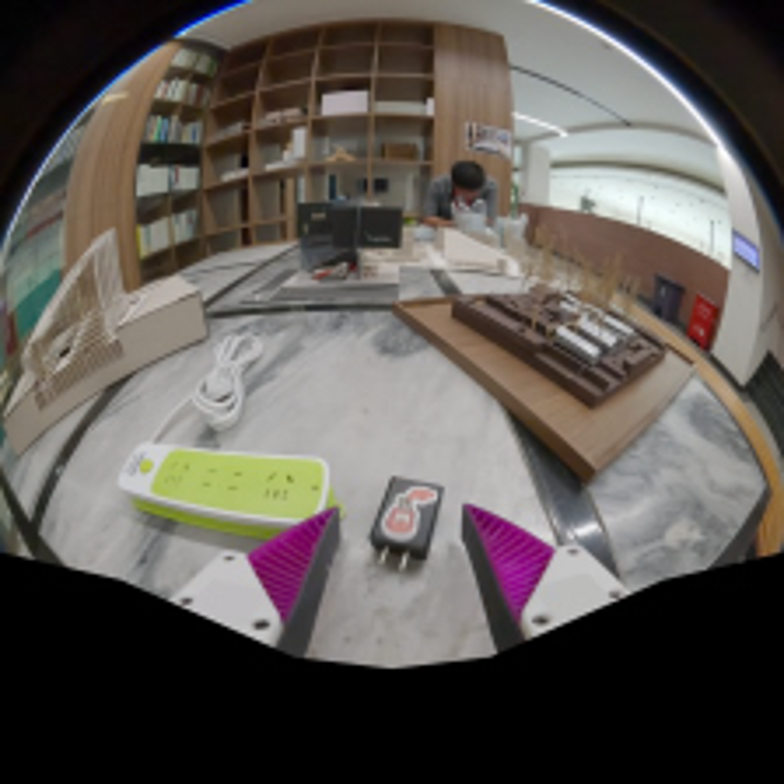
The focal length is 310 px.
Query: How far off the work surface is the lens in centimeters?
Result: 19.8 cm
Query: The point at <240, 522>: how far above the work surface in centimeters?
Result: 2.3 cm
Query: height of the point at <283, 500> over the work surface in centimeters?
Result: 3.0 cm
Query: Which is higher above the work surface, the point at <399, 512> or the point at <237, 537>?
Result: the point at <399, 512>
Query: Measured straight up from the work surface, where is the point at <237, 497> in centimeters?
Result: 3.0 cm
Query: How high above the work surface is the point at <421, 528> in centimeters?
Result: 3.1 cm
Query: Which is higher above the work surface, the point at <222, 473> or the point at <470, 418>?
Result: the point at <222, 473>
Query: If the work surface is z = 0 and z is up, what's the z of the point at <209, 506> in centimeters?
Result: 3.0 cm
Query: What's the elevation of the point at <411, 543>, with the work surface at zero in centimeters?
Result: 3.0 cm
